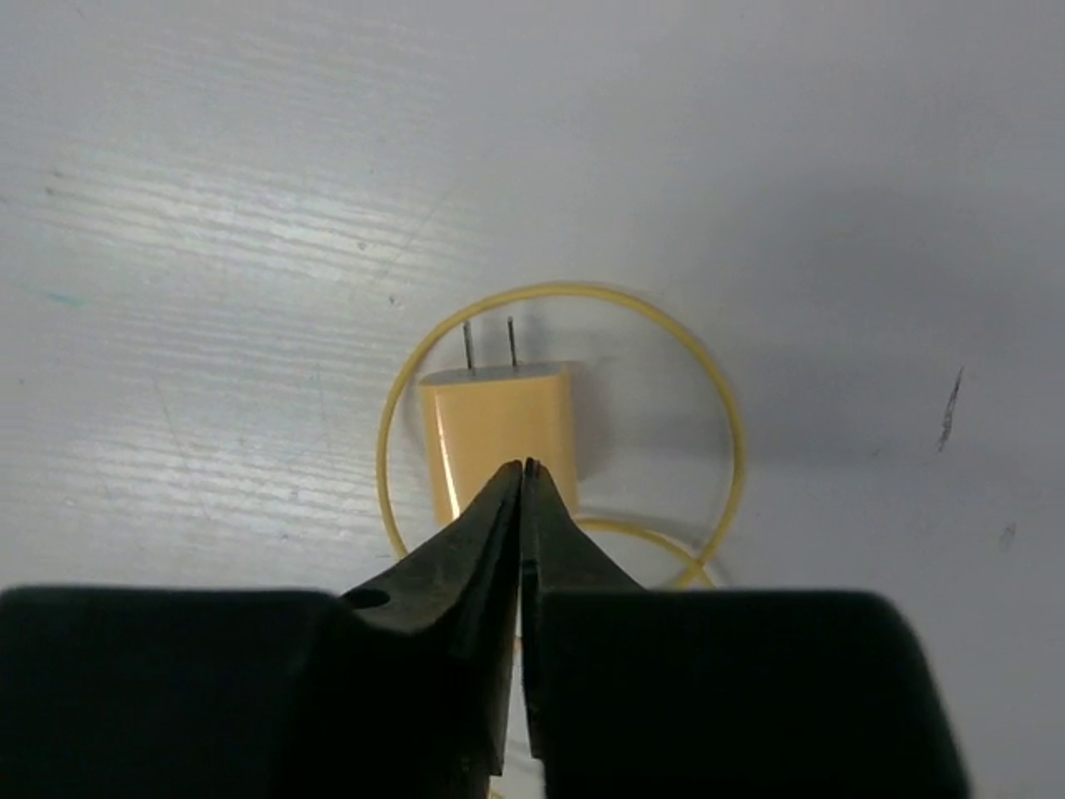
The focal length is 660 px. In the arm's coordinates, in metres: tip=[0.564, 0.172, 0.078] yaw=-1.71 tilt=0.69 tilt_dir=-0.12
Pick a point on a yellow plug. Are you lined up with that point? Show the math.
Yellow plug: pixel (500, 423)
Going straight down, the gripper lands at: (529, 443)
Offset right in the picture ≈ -0.008 m
Offset up in the picture ≈ 0.006 m
Picture right, in the arm's axes = (cos(yaw), sin(yaw)) = (cos(-1.71), sin(-1.71)) = (-0.139, -0.990)
Picture up, in the arm's axes = (-sin(yaw), cos(yaw)) = (0.990, -0.139)
Move = offset right · picture right + offset up · picture up = -0.008 · (-0.139, -0.990) + 0.006 · (0.990, -0.139) = (0.007, 0.007) m
New position = tip + move = (0.564, 0.172) + (0.007, 0.007) = (0.571, 0.179) m
Length of the move = √(0.007² + 0.007²) = 0.010 m
Lined up (within 0.02 m)? 0.010 < 0.02, so yes
